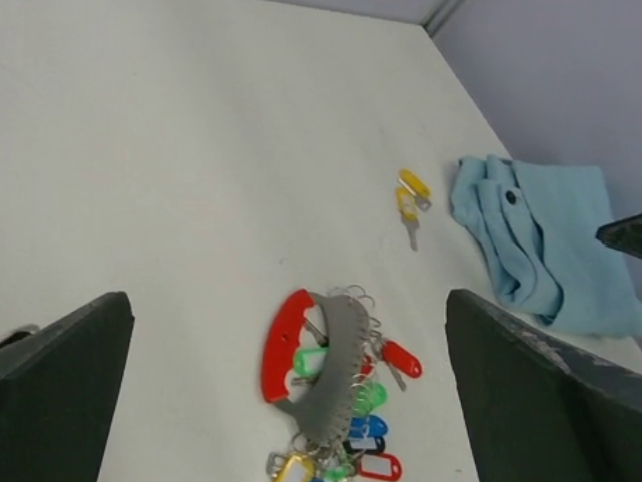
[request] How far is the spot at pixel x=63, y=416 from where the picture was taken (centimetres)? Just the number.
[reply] 10.2
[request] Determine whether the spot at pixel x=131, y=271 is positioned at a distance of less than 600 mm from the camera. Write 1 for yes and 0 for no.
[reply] 1
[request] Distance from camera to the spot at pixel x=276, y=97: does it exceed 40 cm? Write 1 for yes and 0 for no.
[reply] 1
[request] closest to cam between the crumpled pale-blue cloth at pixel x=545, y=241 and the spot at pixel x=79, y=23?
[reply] spot at pixel x=79, y=23
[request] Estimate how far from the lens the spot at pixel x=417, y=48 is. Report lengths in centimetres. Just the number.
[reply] 90.4
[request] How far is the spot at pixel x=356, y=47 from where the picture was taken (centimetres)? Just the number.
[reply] 80.2
